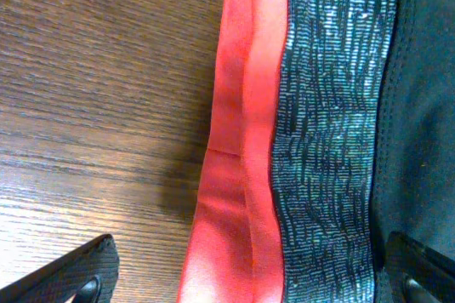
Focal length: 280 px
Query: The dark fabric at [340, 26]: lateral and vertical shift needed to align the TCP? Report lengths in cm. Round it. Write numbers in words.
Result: Four centimetres to the right; seven centimetres up.
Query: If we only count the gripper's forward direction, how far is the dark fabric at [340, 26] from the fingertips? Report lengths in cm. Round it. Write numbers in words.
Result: Five centimetres.
